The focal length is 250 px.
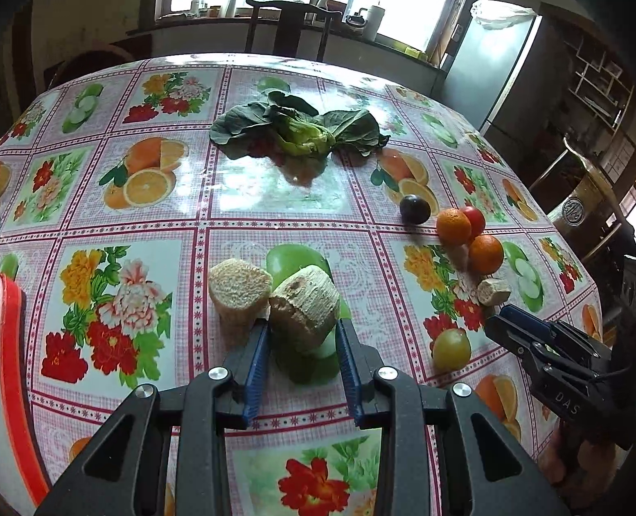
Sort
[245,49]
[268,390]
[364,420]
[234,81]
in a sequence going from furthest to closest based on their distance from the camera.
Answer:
[245,49]
[234,81]
[268,390]
[364,420]

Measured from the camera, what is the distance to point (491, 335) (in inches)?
6.04

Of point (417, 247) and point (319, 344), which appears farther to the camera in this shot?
point (417, 247)

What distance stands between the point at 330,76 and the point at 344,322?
1.152 feet

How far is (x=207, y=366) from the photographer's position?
0.359 ft

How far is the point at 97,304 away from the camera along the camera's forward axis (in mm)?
104

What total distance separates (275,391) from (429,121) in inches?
16.13

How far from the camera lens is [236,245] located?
0.503ft

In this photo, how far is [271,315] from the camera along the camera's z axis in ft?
0.375

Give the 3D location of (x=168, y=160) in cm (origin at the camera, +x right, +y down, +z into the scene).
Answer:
(-12.7, -8.5, 17.7)

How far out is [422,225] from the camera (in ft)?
0.709

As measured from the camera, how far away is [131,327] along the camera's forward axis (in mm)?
106

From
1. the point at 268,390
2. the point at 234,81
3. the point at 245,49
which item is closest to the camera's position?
the point at 268,390

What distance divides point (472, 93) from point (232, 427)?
1683 mm

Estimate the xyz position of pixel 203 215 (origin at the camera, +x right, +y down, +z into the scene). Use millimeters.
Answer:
(-78, -30, 159)

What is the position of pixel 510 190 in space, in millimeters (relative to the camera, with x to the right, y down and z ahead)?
(321, -111, 318)

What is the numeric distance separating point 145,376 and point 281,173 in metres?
0.178

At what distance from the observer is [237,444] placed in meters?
0.091

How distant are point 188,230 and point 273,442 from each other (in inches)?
5.36

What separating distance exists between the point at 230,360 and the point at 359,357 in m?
0.048

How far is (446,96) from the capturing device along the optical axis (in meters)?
1.225

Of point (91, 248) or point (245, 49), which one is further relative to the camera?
point (245, 49)

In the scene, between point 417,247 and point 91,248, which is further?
point 417,247
